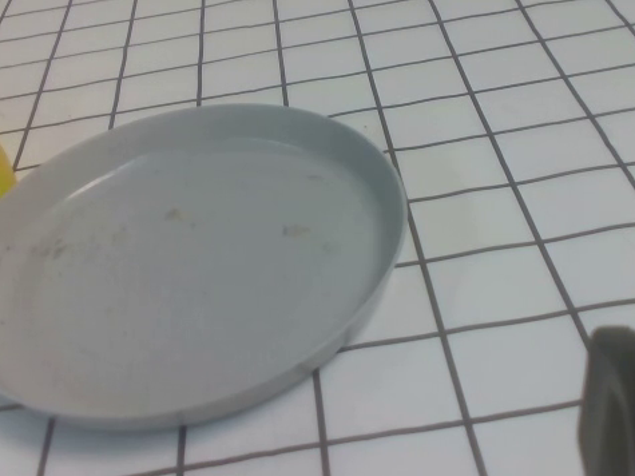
<question>which one is more distant point (357, 405) or point (66, 320)</question>
<answer>Point (66, 320).</answer>
<question>Find the real distance, not the image one, between point (433, 376) and the grey plate seen at (183, 262). Round it.</question>
<answer>About 12 cm.</answer>
<question>Which is further into the scene, point (562, 459) or the grey plate seen at (183, 262)?</question>
<answer>The grey plate seen at (183, 262).</answer>
